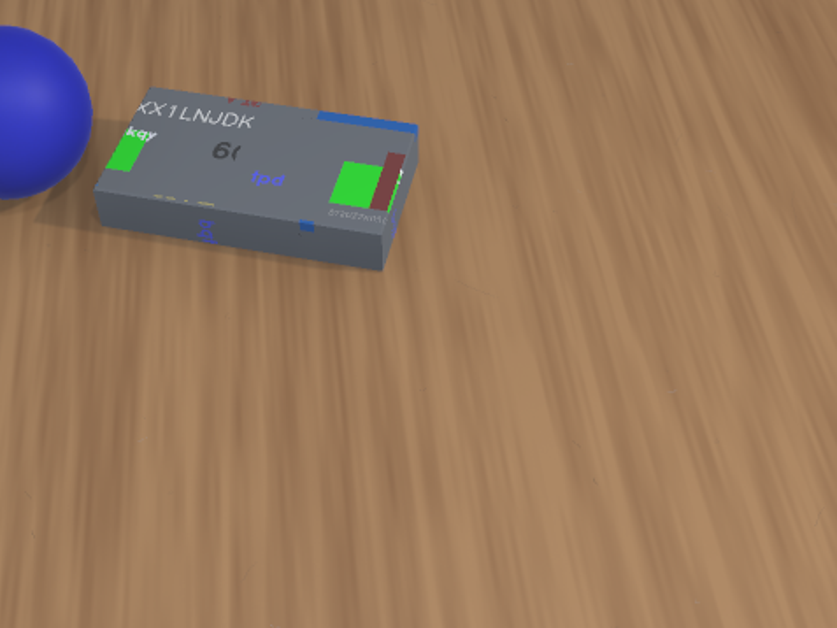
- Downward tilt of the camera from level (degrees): 49 degrees
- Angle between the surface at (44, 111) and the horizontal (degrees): 62 degrees
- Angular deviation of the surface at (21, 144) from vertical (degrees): 14 degrees
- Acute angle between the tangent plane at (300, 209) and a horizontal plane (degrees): 1 degree
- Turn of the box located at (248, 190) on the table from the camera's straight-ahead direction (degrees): 78 degrees
